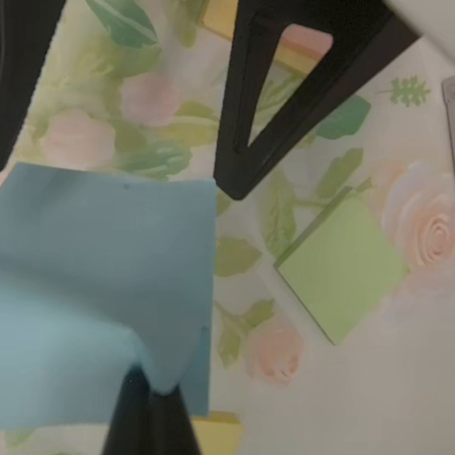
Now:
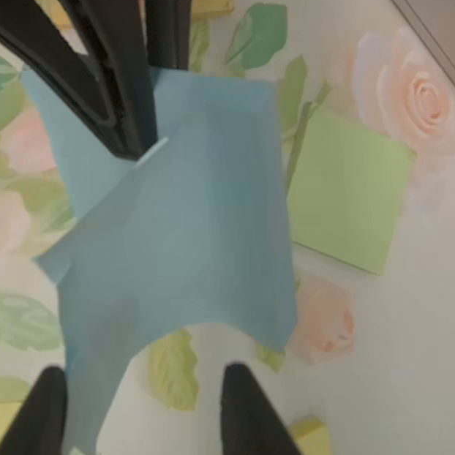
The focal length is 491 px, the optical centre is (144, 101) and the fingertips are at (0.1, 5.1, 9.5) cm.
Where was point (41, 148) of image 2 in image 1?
[145, 106]
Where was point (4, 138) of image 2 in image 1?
[125, 85]
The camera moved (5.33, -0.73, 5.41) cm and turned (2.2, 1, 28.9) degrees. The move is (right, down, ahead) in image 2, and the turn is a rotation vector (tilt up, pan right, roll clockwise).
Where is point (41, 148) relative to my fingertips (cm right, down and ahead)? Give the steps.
In image 1: (145, 106)
Lens distortion: small
With the camera's turn undone = (145, 106) rotated by (-2.2, -1, -28.9) degrees = (144, 125)
Shift in x = 144 − 41 = 103 px
Pixels from centre = 144 − 144 = 0 px
Depth = (focal length × move right − pixels from centre × move ahead) / shift = (491 × 5.33 − 0 × 5.41) / 103 = (2617.03 − 0) / 103 = 2617.03 / 103 = 25.4 cm
Right of the camera ≈ -5.3 cm
Down from the camera ≈ 2.2 cm
From the fingertips = (right, down, depth) − fingertips = (-5.3, 2.2, 25.4) − (0.1, 5.1, 9.5) = (-5.4, -2.9, 15.9) cm
Between the fingers? no
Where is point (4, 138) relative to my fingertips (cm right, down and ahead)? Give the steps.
In image 1: (125, 85)
Lens distortion: small
With the camera's turn undone = (125, 85) rotated by (-2.2, -1, -28.9) degrees = (116, 116)
Shift in x = 116 − 4 = 112 px
Pixels from centre = 116 − 144 = -28 px
Depth = (focal length × move right − pixels from centre × move ahead) / shift = (491 × 5.33 − (-28) × 5.41) / 112 = (2617.03 − (-151.48)) / 112 = 2768.51 / 112 = 24.7 cm
Right of the camera ≈ -7.0 cm
Down from the camera ≈ 1.7 cm
From the fingertips = (right, down, depth) − fingertips = (-7.0, 1.7, 24.7) − (0.1, 5.1, 9.5) = (-7.1, -3.4, 15.2) cm
Between the fingers? no
